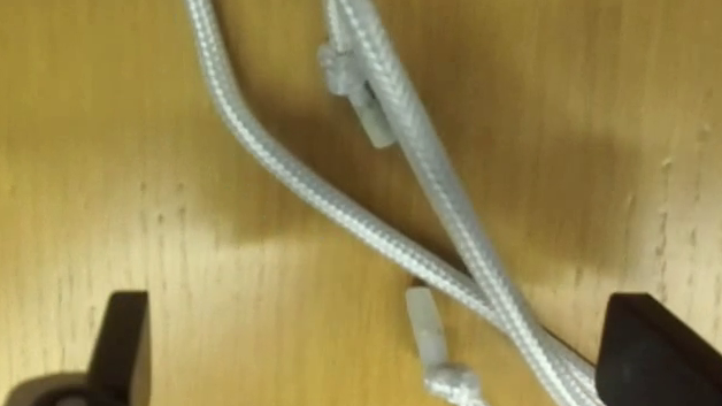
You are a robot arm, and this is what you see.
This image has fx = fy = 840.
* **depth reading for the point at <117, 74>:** 20.2 centimeters
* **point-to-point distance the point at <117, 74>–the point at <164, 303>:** 6.0 centimeters
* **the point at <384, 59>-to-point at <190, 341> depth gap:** 3.1 centimeters
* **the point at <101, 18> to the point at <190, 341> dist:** 8.5 centimeters
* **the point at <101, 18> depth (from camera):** 20.0 centimeters
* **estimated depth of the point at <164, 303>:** 21.4 centimeters
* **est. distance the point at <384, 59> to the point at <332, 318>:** 6.7 centimeters
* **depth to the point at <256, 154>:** 20.1 centimeters
